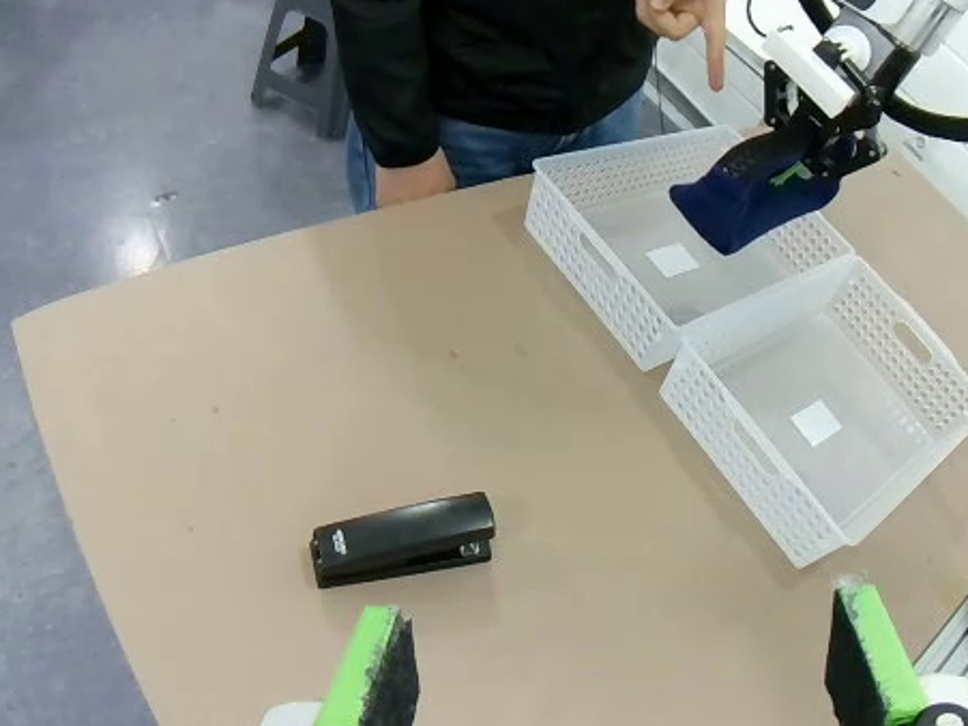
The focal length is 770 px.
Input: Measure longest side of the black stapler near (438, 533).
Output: 11.6 centimeters
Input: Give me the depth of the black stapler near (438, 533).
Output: 47.0 centimeters
